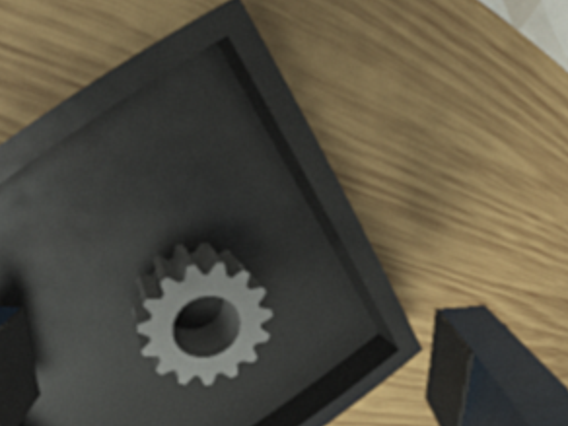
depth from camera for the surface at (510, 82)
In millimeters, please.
145 mm
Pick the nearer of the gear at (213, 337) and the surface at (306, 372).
the gear at (213, 337)
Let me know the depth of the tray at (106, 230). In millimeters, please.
108 mm
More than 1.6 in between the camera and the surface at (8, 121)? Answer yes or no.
yes
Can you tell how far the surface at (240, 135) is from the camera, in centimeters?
11.4 cm
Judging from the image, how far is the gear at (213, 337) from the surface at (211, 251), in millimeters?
22 mm
